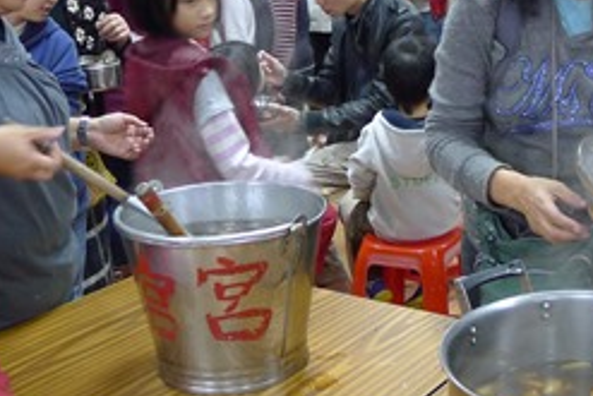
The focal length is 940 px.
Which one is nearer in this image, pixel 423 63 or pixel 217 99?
pixel 217 99

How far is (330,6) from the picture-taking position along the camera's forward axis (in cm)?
348

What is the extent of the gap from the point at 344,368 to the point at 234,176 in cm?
103

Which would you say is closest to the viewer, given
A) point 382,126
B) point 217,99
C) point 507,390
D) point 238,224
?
point 507,390

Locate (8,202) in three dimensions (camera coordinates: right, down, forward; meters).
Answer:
(-0.46, 0.00, 1.59)

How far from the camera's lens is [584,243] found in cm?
166

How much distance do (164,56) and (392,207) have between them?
869mm

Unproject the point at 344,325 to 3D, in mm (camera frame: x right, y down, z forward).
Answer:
(82, 210, 1572)

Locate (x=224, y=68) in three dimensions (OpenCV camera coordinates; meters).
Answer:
(-0.19, -0.34, 2.49)

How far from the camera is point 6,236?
1.60 meters

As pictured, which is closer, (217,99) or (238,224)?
(238,224)

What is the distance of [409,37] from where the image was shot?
3.07 m

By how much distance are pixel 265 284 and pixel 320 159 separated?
7.55 ft

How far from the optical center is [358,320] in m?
1.59

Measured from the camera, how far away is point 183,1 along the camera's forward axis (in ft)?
8.17

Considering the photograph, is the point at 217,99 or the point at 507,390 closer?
the point at 507,390

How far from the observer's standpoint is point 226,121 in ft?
7.92

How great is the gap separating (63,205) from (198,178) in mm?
780

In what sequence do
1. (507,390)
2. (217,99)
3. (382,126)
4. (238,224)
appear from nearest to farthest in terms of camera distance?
(507,390)
(238,224)
(217,99)
(382,126)

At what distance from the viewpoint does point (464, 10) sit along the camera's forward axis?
1.58 meters

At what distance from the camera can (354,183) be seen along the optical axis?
2991 millimetres

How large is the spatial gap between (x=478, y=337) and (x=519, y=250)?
1.97 ft

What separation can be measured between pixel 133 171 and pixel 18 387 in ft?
4.51
